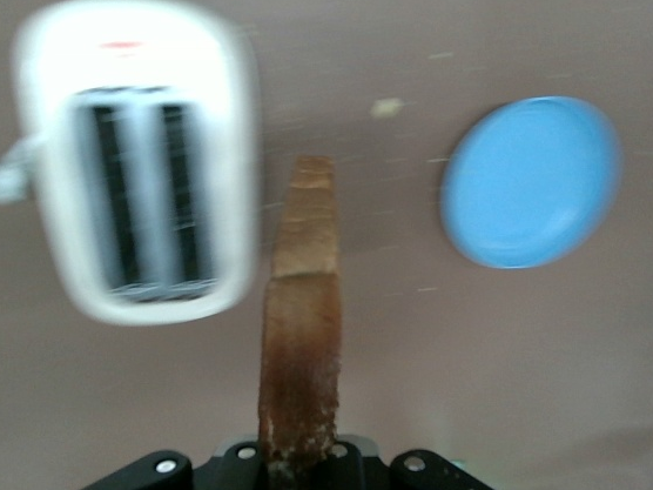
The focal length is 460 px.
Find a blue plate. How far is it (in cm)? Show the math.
Position in the image: (532, 179)
Endpoints: (531, 99), (531, 266)
Size in the image = 266 - 99 = 167 px
Actual size: about 19.5 cm
Depth = focal length * actual size / size in the image = 460 * 19.5 / 167 = 53.7 cm
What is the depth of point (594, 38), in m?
0.481
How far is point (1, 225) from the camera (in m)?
0.441
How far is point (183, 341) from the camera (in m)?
0.529
